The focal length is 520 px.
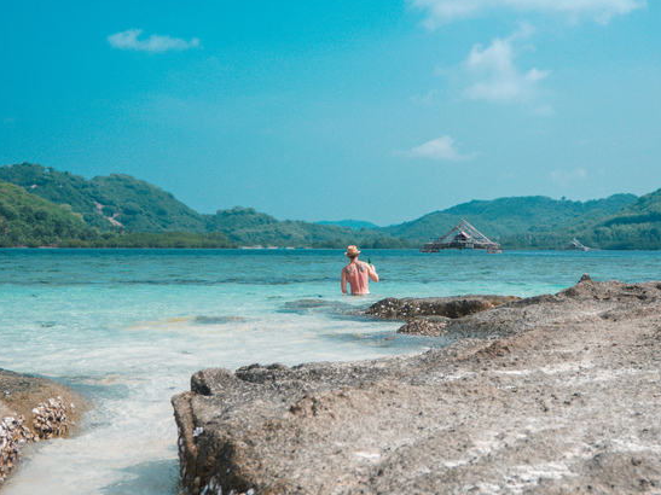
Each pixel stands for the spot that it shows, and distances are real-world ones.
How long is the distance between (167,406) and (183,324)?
658 cm

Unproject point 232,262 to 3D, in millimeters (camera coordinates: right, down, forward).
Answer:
(-10566, 1732, 57339)

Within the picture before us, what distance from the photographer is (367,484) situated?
2478mm

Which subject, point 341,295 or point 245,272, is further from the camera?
point 245,272

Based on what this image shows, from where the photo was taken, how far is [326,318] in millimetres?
12752

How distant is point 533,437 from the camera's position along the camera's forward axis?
110 inches

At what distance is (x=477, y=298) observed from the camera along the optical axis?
1181cm

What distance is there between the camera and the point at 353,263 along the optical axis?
16554 millimetres

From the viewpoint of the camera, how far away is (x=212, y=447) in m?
3.31

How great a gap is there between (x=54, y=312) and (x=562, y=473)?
1528 cm

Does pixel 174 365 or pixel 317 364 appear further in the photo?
pixel 174 365

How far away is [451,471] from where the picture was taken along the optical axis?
249 cm

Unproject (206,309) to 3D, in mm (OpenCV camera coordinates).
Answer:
(-3586, 1828, 15280)

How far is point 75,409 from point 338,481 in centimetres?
390

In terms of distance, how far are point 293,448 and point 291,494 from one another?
0.44 m

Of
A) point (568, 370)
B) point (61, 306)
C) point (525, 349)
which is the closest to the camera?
point (568, 370)

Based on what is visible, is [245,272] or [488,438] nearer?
[488,438]

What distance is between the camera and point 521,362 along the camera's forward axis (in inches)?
181

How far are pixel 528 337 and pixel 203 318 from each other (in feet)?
30.6

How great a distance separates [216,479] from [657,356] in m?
3.81

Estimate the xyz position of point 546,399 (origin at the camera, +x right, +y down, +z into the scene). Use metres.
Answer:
(1.50, 1.06, 3.50)

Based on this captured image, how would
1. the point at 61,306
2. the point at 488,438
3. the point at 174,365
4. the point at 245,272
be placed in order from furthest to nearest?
the point at 245,272, the point at 61,306, the point at 174,365, the point at 488,438

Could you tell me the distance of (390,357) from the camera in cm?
556
